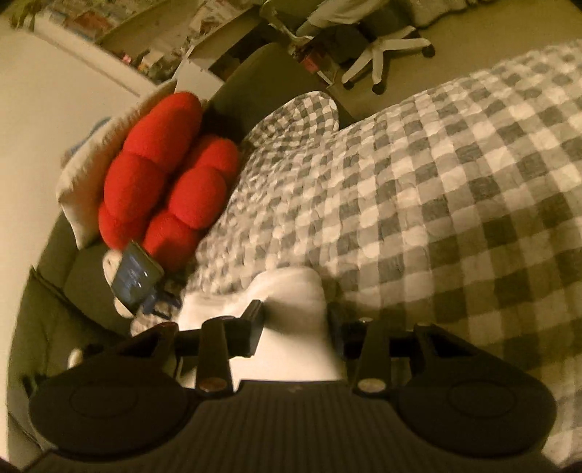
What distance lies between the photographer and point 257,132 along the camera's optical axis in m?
0.543

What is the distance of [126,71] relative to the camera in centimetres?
89.7

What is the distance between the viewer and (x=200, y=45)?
84.2 cm

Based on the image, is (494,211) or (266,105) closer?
(494,211)

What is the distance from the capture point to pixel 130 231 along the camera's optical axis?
1.502 ft

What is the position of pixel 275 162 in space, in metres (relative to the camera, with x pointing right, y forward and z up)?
(-0.030, 0.444, 0.135)

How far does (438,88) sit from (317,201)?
0.548 feet

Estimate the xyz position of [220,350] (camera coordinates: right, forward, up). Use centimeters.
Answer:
(-2.1, 7.2, -3.1)

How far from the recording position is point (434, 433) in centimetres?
3.7

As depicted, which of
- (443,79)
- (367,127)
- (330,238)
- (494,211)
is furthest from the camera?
(443,79)

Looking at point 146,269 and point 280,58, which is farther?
point 280,58

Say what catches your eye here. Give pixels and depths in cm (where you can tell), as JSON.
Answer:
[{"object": "red cushion", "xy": [160, 175], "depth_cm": 43.3}, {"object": "white garment", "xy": [287, 291]}]

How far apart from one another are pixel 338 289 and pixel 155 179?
39.4 cm

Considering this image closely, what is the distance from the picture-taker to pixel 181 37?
48.19 inches

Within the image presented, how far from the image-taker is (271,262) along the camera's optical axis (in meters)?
0.253

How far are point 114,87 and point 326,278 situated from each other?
138.6 cm

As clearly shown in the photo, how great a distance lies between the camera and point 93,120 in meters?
0.860

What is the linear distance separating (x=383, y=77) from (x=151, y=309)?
1.291m
